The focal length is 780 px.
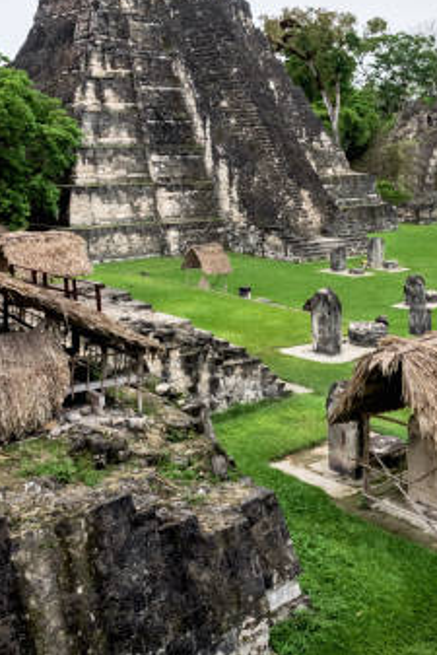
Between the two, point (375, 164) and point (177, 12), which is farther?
point (375, 164)

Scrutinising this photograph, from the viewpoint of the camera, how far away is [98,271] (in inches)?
941

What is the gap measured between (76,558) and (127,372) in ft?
15.6

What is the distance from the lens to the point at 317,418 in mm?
11461

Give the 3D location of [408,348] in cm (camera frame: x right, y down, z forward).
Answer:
(191, 21, 773)

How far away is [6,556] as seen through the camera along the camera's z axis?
483cm

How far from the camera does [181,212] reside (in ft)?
90.4

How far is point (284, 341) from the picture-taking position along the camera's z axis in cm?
1592

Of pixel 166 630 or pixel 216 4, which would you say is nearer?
pixel 166 630

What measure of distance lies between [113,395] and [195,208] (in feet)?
63.6

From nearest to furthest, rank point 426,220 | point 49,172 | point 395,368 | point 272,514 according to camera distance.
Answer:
point 272,514, point 395,368, point 49,172, point 426,220

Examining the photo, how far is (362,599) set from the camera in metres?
6.77

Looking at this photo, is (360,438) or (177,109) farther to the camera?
(177,109)

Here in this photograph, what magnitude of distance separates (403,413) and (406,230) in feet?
72.2

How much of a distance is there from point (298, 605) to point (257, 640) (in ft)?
2.11

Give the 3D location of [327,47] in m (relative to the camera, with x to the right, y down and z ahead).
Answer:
(5.48, -14.06, 39.09)

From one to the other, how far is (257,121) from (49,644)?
2579cm

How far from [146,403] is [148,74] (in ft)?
72.6

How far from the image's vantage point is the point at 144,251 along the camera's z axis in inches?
1047

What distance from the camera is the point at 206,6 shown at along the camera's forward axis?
31.3 m

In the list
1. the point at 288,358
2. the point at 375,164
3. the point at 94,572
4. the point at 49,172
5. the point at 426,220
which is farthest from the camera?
the point at 375,164

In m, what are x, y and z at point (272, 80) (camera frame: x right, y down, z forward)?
(2.22, -10.01, 31.62)

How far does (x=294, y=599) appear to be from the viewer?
6580 mm
